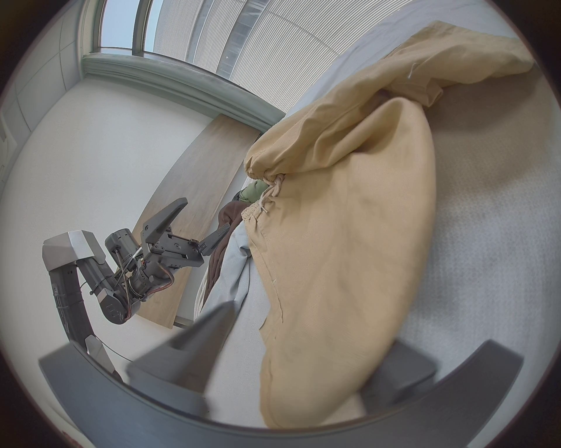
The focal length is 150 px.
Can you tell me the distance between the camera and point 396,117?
0.06 metres

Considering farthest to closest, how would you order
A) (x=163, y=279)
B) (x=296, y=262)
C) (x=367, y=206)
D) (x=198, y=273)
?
(x=198, y=273), (x=163, y=279), (x=296, y=262), (x=367, y=206)

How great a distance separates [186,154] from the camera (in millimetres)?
857

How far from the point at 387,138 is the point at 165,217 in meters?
0.22

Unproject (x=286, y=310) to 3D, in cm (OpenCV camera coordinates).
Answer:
(0.6, 8.0, 13.0)

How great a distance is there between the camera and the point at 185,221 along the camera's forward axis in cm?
76.7

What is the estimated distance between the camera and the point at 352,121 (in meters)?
0.09

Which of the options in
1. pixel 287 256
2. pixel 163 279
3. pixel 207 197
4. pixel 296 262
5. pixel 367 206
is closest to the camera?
pixel 367 206

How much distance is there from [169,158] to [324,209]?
1.17m

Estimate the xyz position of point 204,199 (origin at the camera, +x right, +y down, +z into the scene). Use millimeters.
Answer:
(-453, -152, 843)

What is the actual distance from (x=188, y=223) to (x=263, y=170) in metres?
0.72

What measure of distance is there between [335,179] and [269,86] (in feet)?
4.12

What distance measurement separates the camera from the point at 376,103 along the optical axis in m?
0.07

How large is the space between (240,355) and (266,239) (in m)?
0.18

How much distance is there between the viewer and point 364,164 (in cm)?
8.5

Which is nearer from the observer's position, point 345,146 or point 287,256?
point 345,146

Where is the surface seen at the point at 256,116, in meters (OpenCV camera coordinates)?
(-0.181, -0.846, 1.022)

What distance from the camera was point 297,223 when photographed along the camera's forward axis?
7.37 inches

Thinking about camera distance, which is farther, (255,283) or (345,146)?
(255,283)

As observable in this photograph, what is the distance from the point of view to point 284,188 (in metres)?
0.25

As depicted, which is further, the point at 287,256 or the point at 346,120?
the point at 287,256

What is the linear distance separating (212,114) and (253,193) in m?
1.20

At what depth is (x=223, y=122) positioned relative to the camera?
3.413 ft
